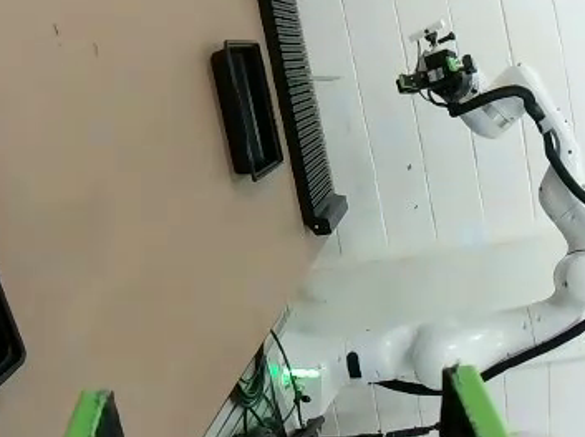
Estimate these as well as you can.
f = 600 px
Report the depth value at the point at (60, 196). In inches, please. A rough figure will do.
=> It's about 17 in away.
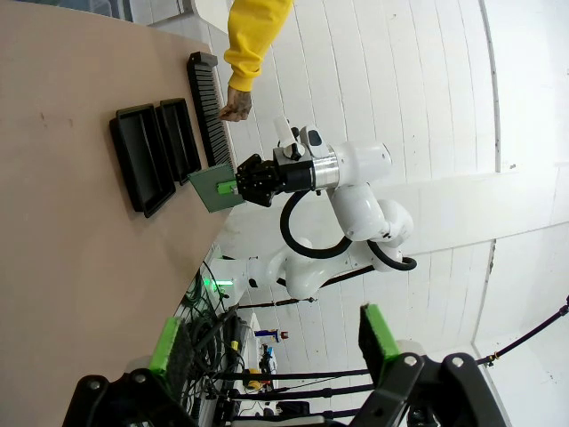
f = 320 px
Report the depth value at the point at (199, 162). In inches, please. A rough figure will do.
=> It's about 31 in away.
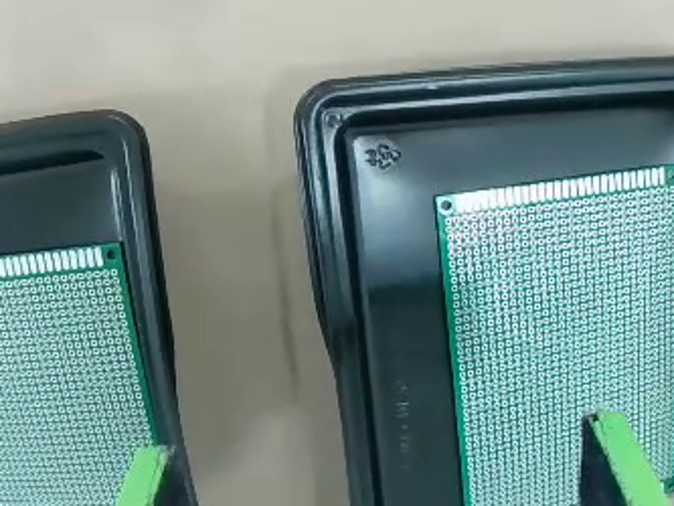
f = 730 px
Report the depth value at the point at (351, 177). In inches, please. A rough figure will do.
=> It's about 8 in away.
